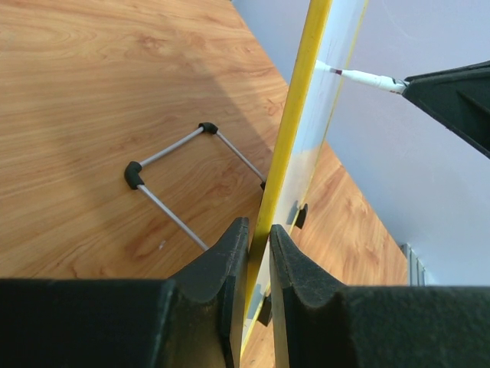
Query: Measured horizontally, which side edge of the photo is a longer distance from the marker at 386,83: right or left?
Result: left
Query: Which side, right or left, should the arm veer to avoid clipping the marker at 386,83?
Result: left
